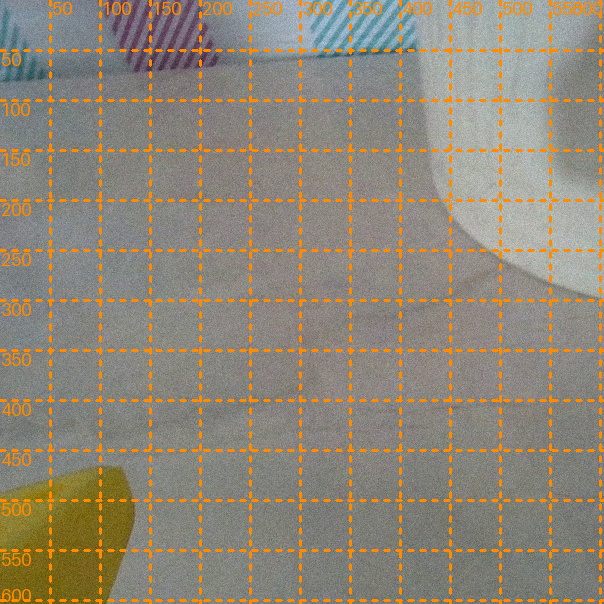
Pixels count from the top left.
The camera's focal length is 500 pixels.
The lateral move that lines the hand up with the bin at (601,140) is 72 millimeters to the right.
